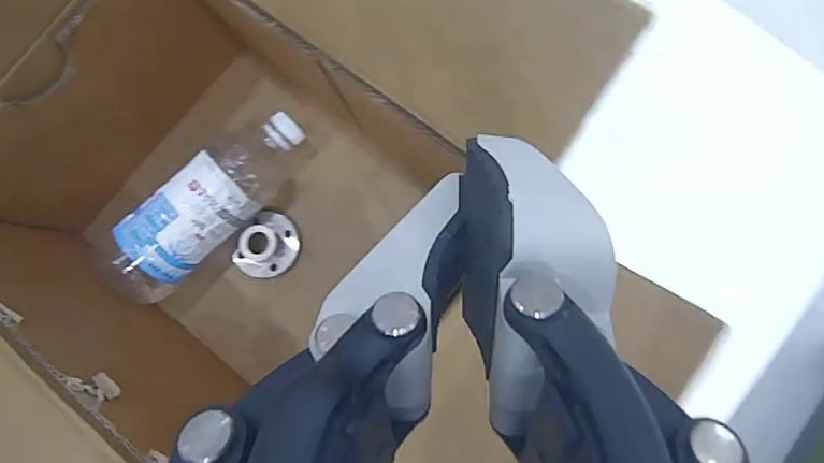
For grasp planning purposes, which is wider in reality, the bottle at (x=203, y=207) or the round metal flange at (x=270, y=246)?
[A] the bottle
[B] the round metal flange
A
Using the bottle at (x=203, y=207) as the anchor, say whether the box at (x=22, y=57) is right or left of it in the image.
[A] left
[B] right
A
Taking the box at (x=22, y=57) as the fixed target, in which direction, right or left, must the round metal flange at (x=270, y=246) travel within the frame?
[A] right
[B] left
B
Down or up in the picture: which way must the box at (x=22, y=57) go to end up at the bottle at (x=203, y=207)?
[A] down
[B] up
A
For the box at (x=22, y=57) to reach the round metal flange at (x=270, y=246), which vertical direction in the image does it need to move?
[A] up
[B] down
B
